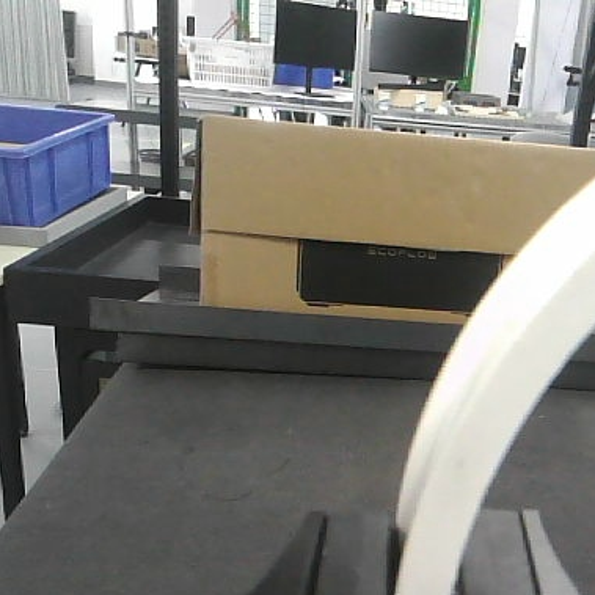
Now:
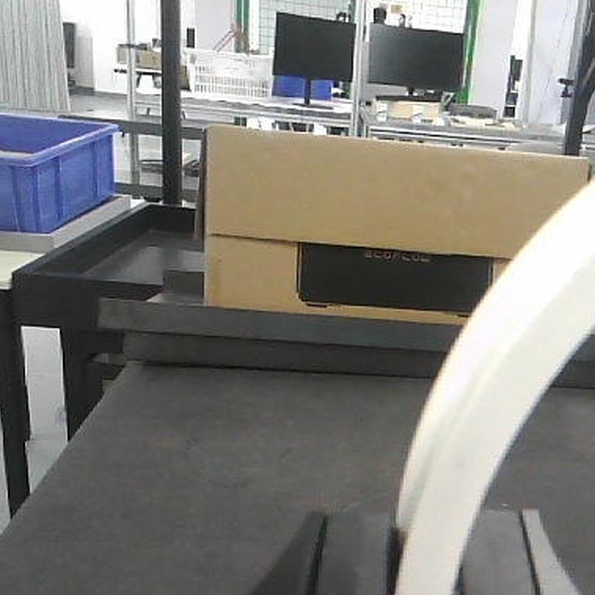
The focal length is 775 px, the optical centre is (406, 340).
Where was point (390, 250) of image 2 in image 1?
[394, 246]
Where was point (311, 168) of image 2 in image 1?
[312, 161]
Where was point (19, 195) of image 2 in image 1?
[12, 187]
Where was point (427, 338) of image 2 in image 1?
[433, 338]
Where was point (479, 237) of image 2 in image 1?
[488, 233]
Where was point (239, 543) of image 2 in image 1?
[236, 562]
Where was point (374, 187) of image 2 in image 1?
[378, 181]
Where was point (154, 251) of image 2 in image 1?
[152, 245]
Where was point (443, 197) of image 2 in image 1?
[450, 190]
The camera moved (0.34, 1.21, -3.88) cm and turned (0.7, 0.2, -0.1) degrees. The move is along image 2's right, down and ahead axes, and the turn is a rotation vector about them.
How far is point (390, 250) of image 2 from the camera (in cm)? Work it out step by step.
In image 1: (394, 246)
Lens distortion: small
With the camera's turn undone = (394, 246) rotated by (-0.7, -0.2, 0.1) degrees = (391, 256)
Shift in y = 256 − 250 = 6 px, too small to triangulate
Estimated depth ≈ 93.4 cm
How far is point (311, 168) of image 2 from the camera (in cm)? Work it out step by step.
In image 1: (312, 161)
Lens distortion: small
With the camera's turn undone = (312, 161) rotated by (-0.7, -0.2, 0.1) degrees = (310, 171)
Shift in y = 171 − 168 = 3 px, too small to triangulate
Estimated depth ≈ 89.2 cm
